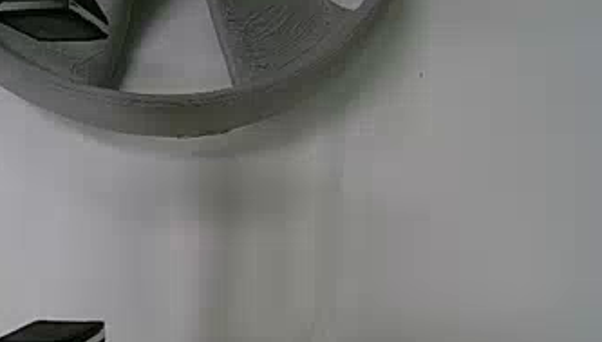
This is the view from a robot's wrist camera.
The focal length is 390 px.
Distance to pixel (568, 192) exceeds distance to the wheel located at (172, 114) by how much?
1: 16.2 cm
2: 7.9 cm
2
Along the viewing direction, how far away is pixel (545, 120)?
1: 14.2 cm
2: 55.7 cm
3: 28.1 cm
3
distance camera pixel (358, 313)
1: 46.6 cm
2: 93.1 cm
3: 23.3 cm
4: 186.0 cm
3
